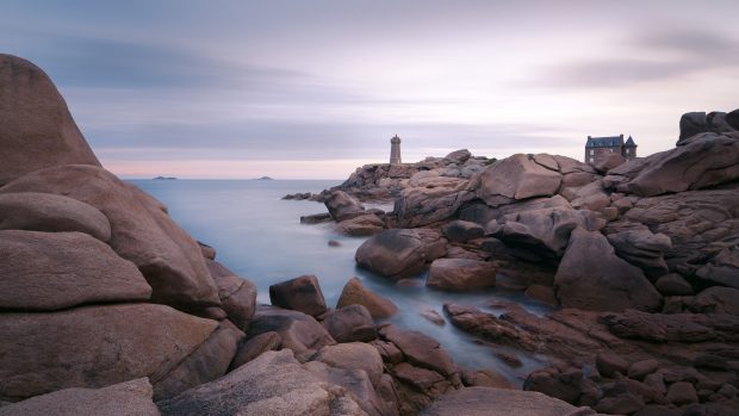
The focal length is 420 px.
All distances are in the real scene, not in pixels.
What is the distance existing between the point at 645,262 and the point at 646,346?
374cm

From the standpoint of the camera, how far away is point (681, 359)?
977 centimetres

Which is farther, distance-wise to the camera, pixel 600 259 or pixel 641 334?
pixel 600 259

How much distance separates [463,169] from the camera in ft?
153

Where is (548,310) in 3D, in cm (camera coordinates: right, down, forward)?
(595, 340, 1407)

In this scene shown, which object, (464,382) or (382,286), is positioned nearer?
(464,382)

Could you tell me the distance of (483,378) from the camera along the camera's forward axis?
9.02 meters

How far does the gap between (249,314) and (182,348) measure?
2.75 m

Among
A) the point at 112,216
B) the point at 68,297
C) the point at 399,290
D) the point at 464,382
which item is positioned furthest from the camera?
the point at 399,290

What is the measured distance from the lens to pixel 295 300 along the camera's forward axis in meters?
11.3

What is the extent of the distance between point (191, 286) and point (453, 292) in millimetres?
11046

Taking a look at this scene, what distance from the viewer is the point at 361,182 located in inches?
2822

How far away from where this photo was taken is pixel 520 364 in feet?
34.4

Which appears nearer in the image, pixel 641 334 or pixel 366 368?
pixel 366 368

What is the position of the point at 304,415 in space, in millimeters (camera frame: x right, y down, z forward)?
(-633, 2022, 4137)

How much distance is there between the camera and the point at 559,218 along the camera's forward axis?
52.6 feet

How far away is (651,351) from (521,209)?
38.5 feet

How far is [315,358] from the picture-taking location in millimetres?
6973

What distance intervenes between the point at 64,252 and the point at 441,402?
5.67 meters

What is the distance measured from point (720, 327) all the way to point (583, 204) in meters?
9.46

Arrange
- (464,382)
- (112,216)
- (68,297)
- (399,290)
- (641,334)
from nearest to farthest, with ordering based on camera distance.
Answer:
1. (68,297)
2. (112,216)
3. (464,382)
4. (641,334)
5. (399,290)

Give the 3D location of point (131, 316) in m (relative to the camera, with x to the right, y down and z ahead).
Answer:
(-3.06, 1.39, 5.45)

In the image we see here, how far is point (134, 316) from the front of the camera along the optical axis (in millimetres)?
5477
